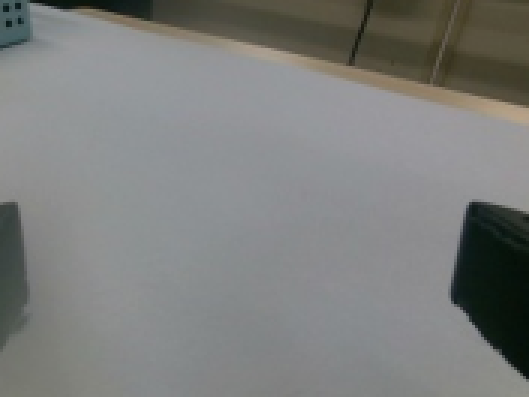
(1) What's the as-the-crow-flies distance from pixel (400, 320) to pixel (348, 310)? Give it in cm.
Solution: roughly 2.2 cm
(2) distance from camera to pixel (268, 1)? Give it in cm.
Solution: roughly 155.4 cm
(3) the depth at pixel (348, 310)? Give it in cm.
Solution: roughly 20.8 cm
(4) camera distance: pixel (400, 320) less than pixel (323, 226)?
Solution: yes
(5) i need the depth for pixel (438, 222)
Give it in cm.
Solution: roughly 27.3 cm
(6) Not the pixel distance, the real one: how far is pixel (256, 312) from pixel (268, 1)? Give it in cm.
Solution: roughly 153.7 cm
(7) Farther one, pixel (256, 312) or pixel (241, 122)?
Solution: pixel (241, 122)
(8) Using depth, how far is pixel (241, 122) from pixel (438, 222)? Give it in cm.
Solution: roughly 15.8 cm
